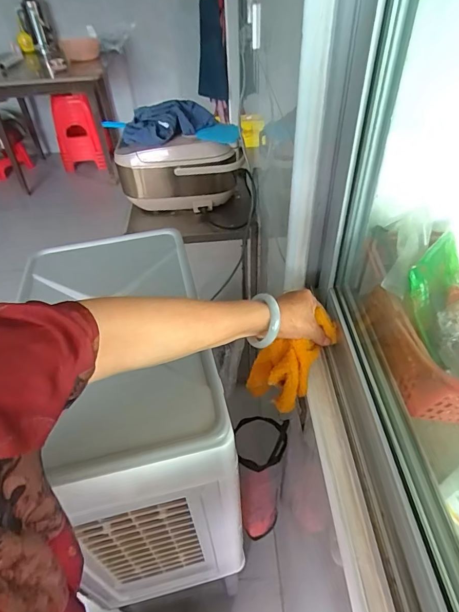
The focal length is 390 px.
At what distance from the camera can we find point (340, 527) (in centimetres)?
41.7

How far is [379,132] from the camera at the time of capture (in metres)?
0.447

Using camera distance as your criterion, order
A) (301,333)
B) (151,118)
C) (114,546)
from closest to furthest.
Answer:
(301,333) → (114,546) → (151,118)

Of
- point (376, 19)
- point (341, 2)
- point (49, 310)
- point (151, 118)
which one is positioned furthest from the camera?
point (151, 118)

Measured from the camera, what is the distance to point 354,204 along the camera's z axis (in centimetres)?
50.2

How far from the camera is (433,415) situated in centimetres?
48.4

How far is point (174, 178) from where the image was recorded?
1.132m

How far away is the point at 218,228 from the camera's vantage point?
1.146 m

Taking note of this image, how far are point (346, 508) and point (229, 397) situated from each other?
517 mm

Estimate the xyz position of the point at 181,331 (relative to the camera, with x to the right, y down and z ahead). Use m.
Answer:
(-0.052, 0.027, 0.418)

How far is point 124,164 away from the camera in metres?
1.111

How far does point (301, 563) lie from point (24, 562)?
1.132m

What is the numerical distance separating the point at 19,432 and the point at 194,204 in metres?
1.014

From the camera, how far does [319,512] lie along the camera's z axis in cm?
85.2

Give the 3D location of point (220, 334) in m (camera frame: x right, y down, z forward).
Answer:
(-0.011, 0.033, 0.456)

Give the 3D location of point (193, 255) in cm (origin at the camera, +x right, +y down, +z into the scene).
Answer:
(-10.7, -15.1, 115.8)

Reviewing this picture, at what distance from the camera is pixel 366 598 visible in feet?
1.210

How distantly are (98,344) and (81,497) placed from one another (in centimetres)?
22.4

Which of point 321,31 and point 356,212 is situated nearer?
point 321,31

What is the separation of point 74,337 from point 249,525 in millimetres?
718

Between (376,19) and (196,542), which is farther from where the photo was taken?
(196,542)

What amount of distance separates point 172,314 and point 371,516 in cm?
29.9

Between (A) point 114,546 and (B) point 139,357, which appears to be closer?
(B) point 139,357
